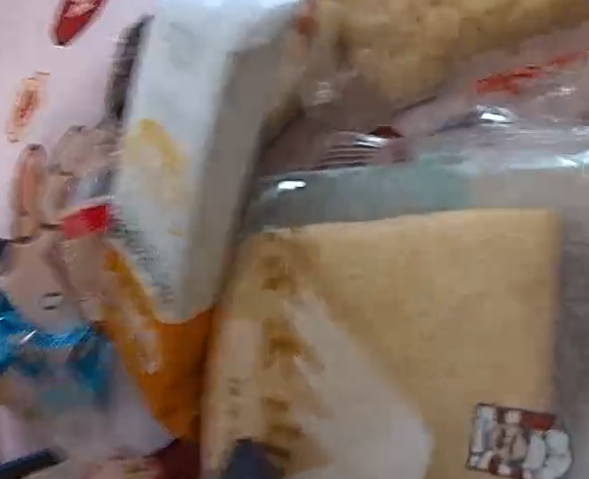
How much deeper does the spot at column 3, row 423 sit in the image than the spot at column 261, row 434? Approx. 4.4 inches.
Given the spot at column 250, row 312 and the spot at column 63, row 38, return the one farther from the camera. The spot at column 63, row 38.
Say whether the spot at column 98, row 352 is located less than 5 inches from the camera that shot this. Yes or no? No.
